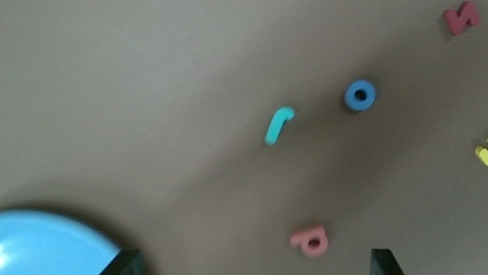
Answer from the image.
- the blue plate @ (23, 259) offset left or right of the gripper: left by 21.3 cm
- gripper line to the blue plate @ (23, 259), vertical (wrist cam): down by 8.0 cm
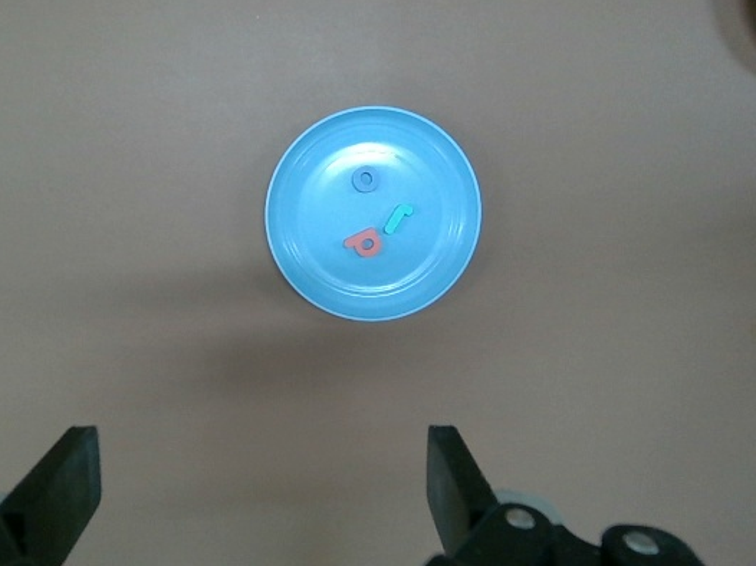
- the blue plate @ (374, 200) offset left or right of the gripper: right by 7.9 cm
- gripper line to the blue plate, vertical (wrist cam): up by 5.6 cm
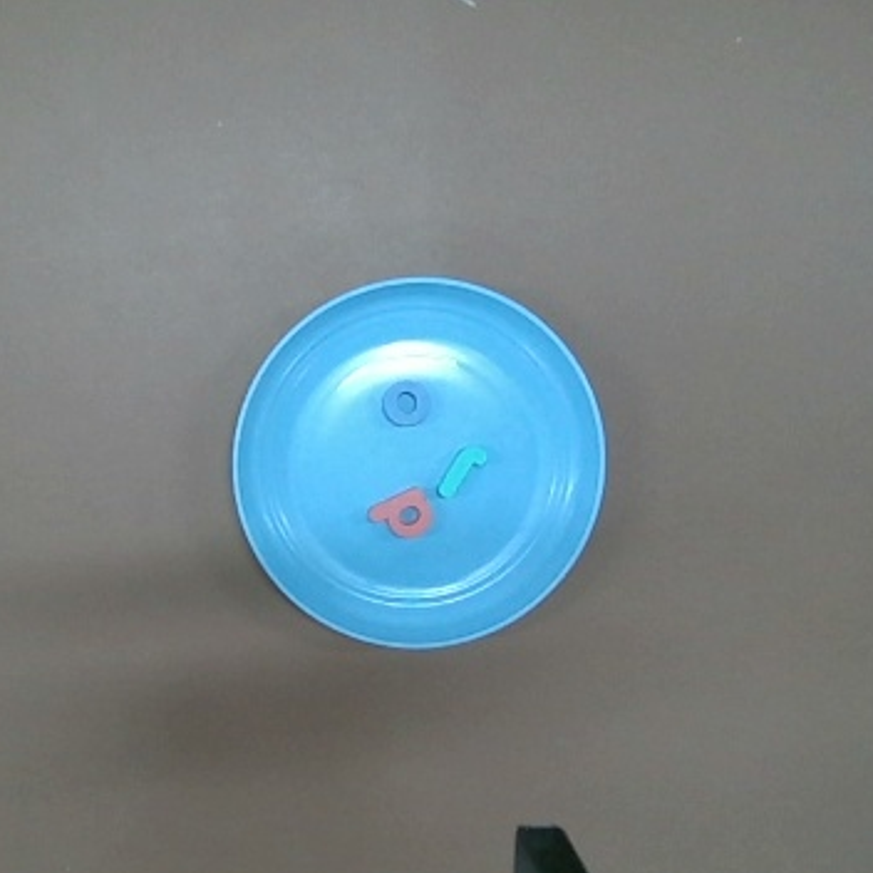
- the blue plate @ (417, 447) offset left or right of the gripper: right by 7.7 cm
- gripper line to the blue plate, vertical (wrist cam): up by 5.0 cm
